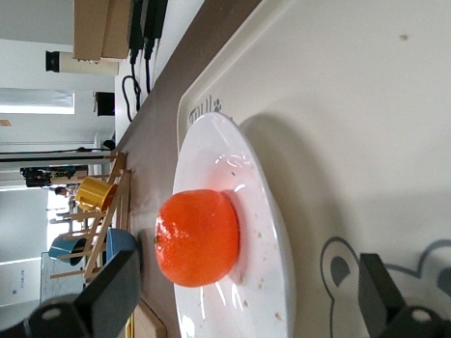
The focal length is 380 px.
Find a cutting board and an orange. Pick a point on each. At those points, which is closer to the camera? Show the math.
Cutting board: at (151, 331), depth ≈ 58.0 cm
Orange: at (195, 230), depth ≈ 25.9 cm
Depths: 25.9 < 58.0
Closer to the camera: orange
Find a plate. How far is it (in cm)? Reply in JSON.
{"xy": [240, 314], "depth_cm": 28.8}
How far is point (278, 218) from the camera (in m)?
0.198
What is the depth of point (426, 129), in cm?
14.7
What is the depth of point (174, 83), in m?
0.519
